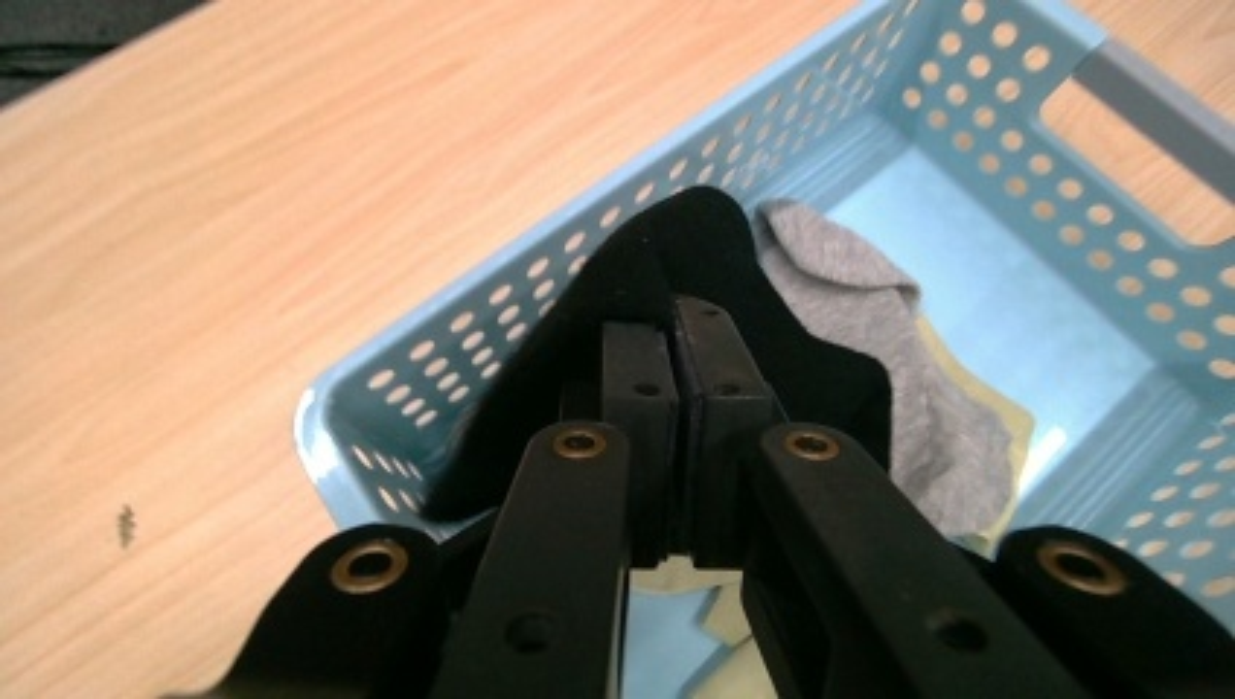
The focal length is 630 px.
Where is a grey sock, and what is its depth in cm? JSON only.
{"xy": [846, 292], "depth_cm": 26.4}
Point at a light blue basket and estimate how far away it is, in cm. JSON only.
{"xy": [886, 129], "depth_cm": 30.3}
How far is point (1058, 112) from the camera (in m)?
0.32
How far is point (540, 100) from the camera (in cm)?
31.3
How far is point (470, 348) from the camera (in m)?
0.22
